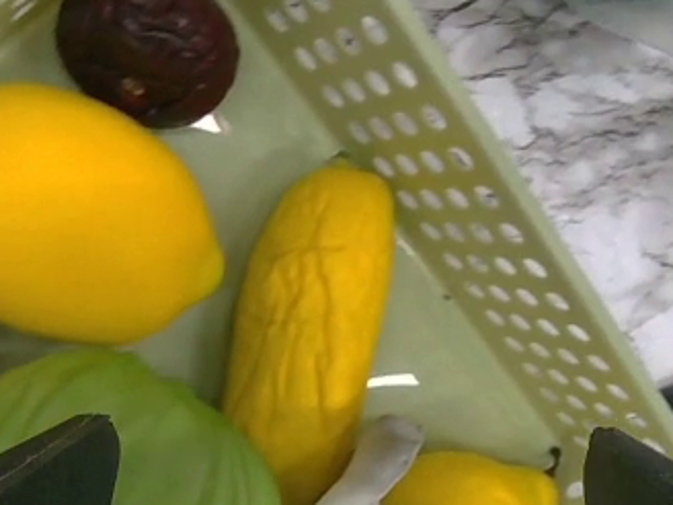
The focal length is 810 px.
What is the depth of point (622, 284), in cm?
36.8
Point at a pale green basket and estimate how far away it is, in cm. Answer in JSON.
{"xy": [485, 245], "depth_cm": 27.1}
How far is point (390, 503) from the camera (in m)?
0.285
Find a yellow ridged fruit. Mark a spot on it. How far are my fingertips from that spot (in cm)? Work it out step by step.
Where the fingertips would meet: pixel (342, 448), depth ≈ 14.9 cm
Yellow ridged fruit: pixel (310, 317), depth ≈ 25.5 cm
Ahead = object depth − fingertip depth = 25.5 − 14.9 = 10.6 cm
Right of the fingertips ≈ -1.5 cm
Down from the fingertips ≈ -2.8 cm
Distance = √(ahead² + right² + down²) = √(10.6² + (-1.5)² + (-2.8)²) = 11.1 cm
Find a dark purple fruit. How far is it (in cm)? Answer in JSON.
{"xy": [146, 35], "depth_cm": 21.7}
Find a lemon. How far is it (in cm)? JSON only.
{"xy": [44, 210], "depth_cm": 19.9}
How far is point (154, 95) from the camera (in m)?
0.229
